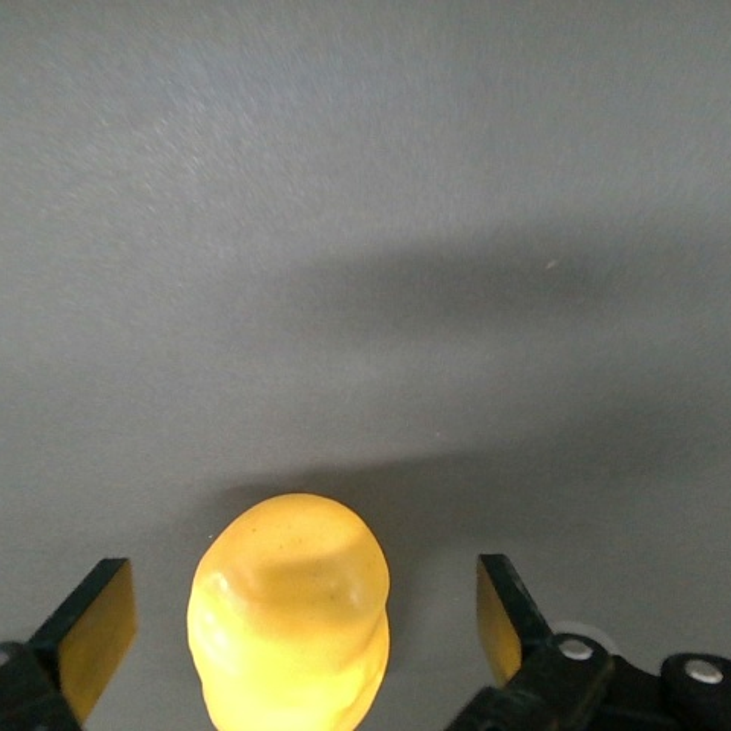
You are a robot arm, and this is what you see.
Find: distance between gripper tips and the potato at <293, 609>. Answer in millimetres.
Estimated at 11 millimetres.
